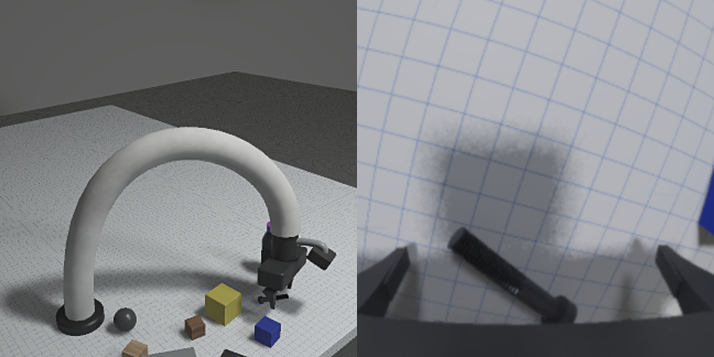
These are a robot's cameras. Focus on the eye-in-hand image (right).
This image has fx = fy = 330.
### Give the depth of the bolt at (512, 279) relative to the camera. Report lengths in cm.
I'd estimate 11.8cm.

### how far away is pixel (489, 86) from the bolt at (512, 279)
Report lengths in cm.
About 6.9cm.

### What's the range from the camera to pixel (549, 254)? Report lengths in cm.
Close to 13.1cm.

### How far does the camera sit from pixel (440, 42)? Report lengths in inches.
Looks like 4.0in.

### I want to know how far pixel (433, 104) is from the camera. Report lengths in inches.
That's 4.2in.

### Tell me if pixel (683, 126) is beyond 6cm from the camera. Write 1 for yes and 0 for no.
1

